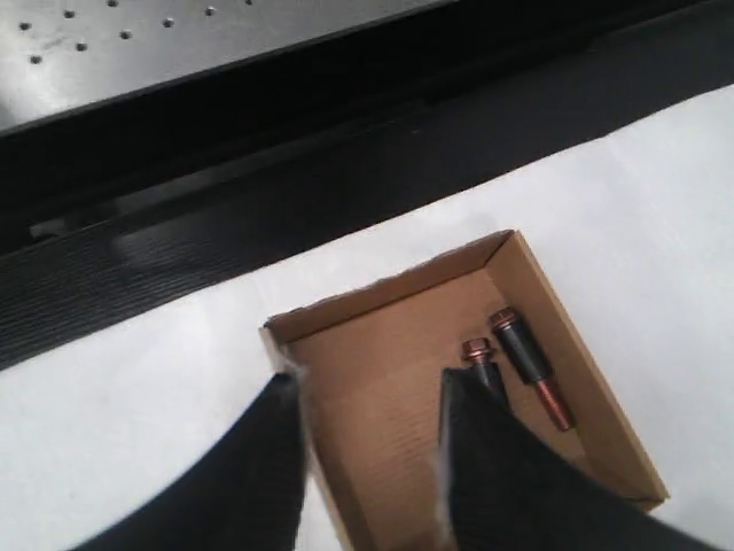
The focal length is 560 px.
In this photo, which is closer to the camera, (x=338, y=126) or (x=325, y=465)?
(x=325, y=465)

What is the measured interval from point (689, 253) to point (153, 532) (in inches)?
14.90

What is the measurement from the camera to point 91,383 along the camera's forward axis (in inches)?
11.63

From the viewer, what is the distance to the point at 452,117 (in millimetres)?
371

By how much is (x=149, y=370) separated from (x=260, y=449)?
0.789 feet

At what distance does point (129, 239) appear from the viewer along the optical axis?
31.9 centimetres

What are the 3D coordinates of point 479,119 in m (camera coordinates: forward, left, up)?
(0.374, -0.074, 0.086)

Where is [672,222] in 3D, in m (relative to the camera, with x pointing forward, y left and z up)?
(0.370, -0.197, 0.019)

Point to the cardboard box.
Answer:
(390, 300)

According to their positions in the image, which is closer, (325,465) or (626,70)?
(325,465)

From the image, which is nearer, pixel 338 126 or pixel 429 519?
pixel 429 519

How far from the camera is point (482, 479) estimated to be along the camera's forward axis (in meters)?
0.08

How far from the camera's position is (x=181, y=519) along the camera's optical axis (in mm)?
67

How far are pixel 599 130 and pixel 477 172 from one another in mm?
95

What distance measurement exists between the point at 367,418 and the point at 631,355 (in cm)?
16.2

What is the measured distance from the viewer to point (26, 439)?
11.21 inches

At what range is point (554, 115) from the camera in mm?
385

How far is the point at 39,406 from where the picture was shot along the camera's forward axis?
0.29 m
